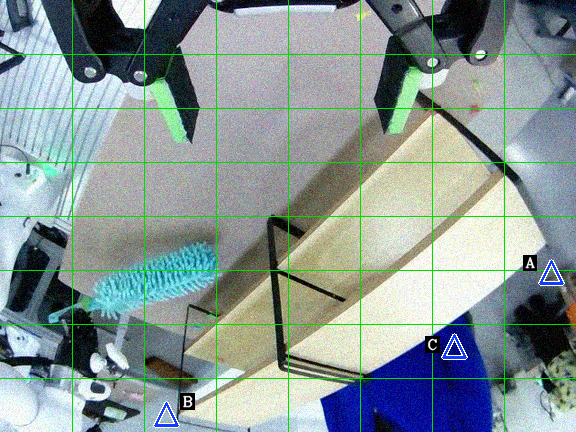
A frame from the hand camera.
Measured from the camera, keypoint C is 729 millimetres away.
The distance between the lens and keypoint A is 2485 millimetres.
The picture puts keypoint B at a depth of 2722 millimetres.
